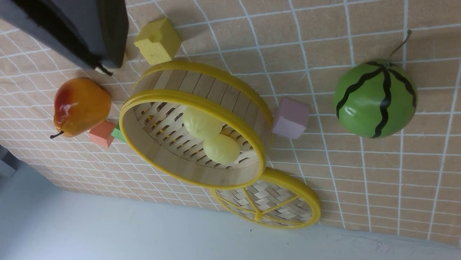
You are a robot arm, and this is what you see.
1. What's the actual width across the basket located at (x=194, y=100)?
190 millimetres
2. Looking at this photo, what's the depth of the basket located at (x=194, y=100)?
379 millimetres
